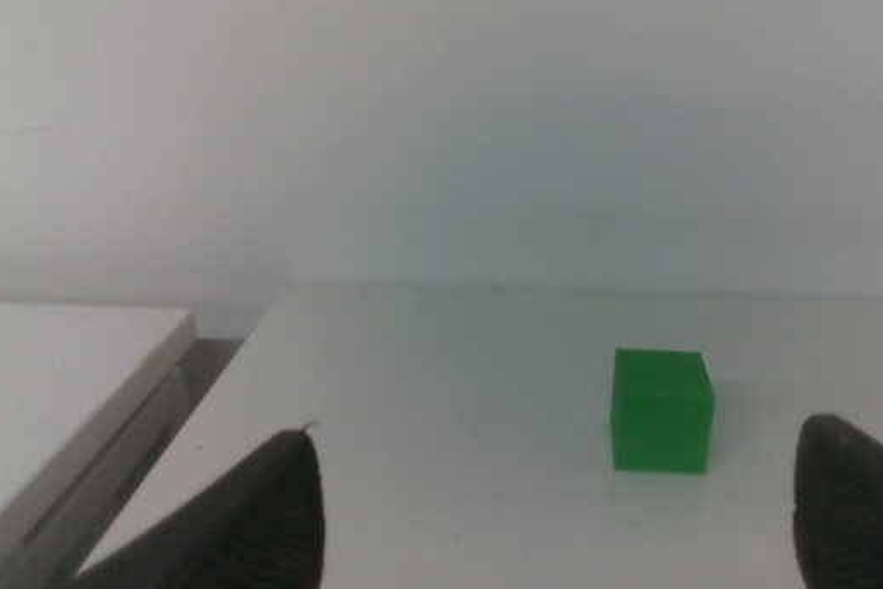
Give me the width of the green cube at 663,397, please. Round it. roughly 2 inches
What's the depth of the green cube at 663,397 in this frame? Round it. roughly 16 inches
